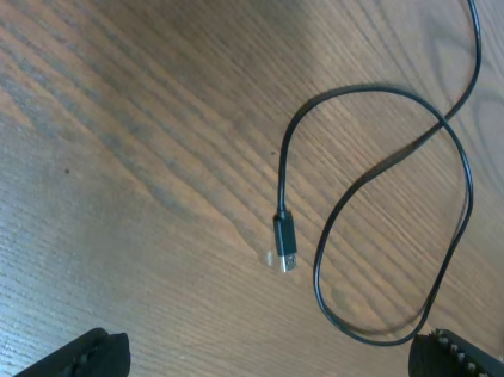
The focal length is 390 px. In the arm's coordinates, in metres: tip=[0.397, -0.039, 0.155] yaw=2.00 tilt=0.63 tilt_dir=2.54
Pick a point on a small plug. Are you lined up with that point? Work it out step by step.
Small plug: pixel (283, 218)
Spot straight below the gripper: (123, 235)
Error right in the image ≈ 0.112 m
Error up in the image ≈ 0.003 m
Image right, in the arm's axes = (cos(yaw), sin(yaw)) = (cos(2.00), sin(2.00)) = (-0.416, 0.909)
Image up, in the arm's axes = (-sin(yaw), cos(yaw)) = (-0.909, -0.416)
Move = error right × image right + error up × image up = 0.112 × (-0.416, 0.909) + 0.003 × (-0.909, -0.416) = (-0.049, 0.101) m
Goal = tip + move = (0.397, -0.039) + (-0.049, 0.101) = (0.348, 0.062) m
Distance to move = √((-0.049)² + 0.101²) = 0.112 m
Lined up (within 0.02 m)? 0.112 ≥ 0.02, so no
